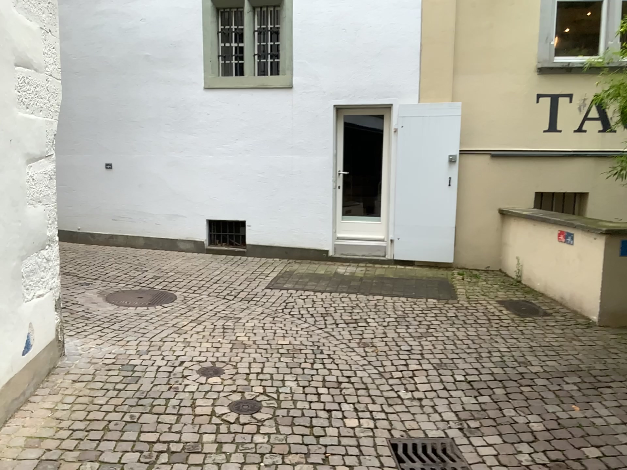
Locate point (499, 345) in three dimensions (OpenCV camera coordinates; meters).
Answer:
(1.64, 0.94, 4.48)

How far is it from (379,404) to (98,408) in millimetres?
1758

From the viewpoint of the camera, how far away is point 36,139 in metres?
3.36

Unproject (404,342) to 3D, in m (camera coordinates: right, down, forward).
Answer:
(0.83, 0.94, 4.55)

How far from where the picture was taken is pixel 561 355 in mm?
4254

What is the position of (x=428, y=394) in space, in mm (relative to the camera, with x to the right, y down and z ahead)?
(823, 1088, 3574)

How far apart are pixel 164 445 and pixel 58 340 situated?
5.16 ft

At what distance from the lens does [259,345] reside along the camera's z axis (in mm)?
4375

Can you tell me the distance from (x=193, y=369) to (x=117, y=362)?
0.57 meters

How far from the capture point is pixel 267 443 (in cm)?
288

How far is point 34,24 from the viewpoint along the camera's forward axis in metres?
3.33

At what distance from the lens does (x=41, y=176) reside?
11.3ft

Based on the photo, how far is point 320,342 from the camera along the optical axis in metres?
4.50

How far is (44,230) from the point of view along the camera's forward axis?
3543 millimetres

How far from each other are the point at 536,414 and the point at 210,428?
2022 mm

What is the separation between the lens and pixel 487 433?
3076 millimetres
